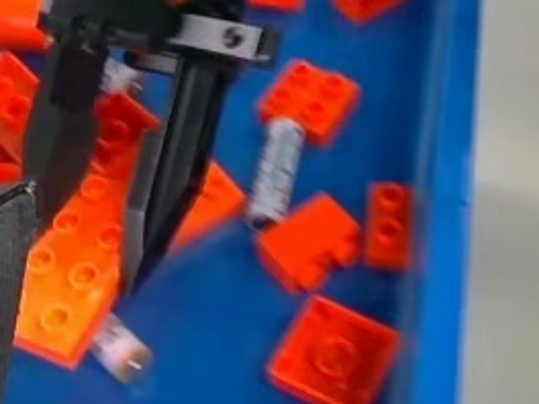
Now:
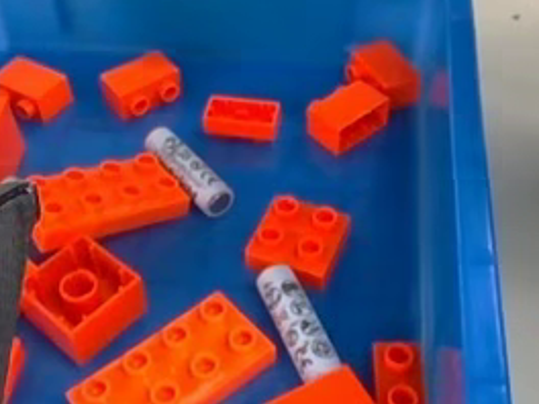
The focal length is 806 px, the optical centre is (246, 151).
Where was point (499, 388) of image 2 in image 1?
[452, 205]
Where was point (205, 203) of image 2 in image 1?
hidden
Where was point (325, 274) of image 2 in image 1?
[327, 132]
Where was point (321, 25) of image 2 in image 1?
out of view
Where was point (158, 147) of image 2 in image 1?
hidden
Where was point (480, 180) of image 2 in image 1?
[465, 35]
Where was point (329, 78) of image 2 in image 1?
out of view
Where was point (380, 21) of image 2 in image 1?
out of view
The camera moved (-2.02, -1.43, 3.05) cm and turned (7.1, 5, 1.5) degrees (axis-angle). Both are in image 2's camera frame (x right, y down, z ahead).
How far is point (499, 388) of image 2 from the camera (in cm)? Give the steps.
In image 1: (452, 205)
Lens distortion: small
Corrected for the turn = (452, 205) rotated by (-7.1, -5, -1.5) degrees = (384, 300)
Parallax in x = 384 - 499 = -115 px
Pixels from centre = 384 - 246 = 138 px
Depth = (focal length × move right - pixels from centre × move ahead) / parallax = (806 × (-2.02) - 138 × 3.05) / (-115) = (-1628.12 - 420.9) / (-115) = -2049.02 / (-115) = 17.8 cm
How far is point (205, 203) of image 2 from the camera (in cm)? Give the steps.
In image 1: hidden, so can't triangulate
Depth ≈ 30.0 cm
